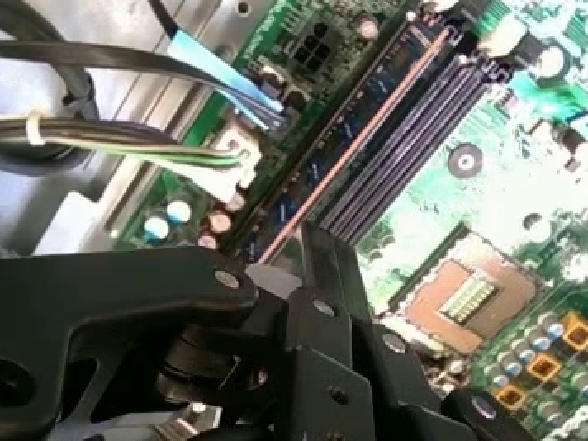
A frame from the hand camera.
Input: Camera-to-pixel [123, 301] range (millimetres)?
Output: About 91 mm
Input: Is the distance from the camera to pixel [349, 341] greater than the distance to pixel [40, 68]? Answer yes or no.
Output: No
Input: Tell me the distance from the viewpoint to pixel [360, 298]. Report lengths in millimetres.
Output: About 140 mm
Input: If I'm looking through this camera, how far away is pixel [501, 174] (millimetres)?
Output: About 223 mm
Input: What distance separates pixel [33, 128] from the camera (millimetres)?
Output: About 152 mm
Input: Next, the distance between pixel [360, 298] and pixel [501, 174]. Report lengths in millimetres.
Output: About 105 mm
